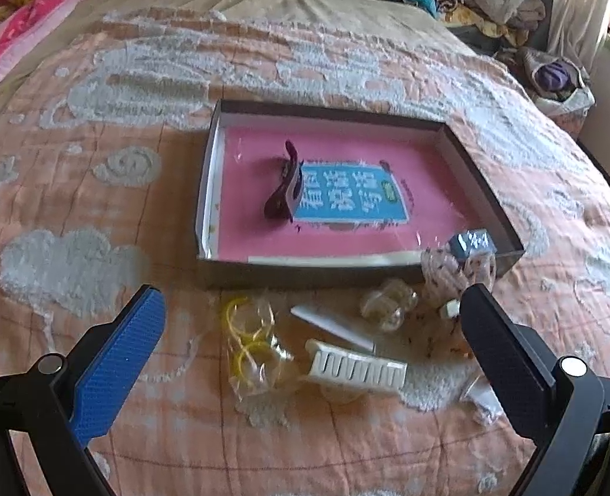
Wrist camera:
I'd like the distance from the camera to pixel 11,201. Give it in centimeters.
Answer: 28.0 cm.
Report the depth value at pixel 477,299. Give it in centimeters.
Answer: I'd say 10.1 cm.
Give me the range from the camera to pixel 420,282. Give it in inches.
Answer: The camera is 12.4 in from pixel 420,282.
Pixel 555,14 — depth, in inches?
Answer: Estimated at 49.4 in.
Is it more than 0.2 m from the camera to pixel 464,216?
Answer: yep
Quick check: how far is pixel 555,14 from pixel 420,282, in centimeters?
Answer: Best guess: 194.0 cm.
